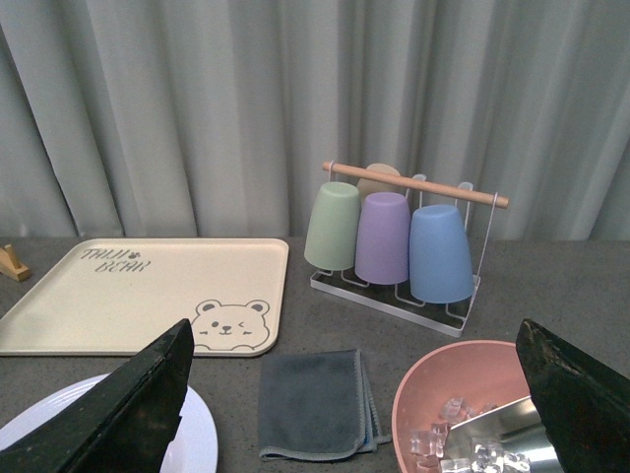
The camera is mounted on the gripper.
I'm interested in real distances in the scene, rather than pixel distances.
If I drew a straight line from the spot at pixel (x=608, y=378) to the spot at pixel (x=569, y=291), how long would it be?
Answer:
62.3 cm
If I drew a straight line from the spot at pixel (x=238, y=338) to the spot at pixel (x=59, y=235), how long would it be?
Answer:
48.0 cm
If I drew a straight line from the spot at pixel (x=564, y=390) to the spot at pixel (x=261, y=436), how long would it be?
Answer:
36.6 cm
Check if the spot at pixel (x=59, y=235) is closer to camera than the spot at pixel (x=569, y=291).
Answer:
no
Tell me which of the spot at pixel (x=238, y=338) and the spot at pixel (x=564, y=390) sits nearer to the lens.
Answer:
the spot at pixel (x=564, y=390)
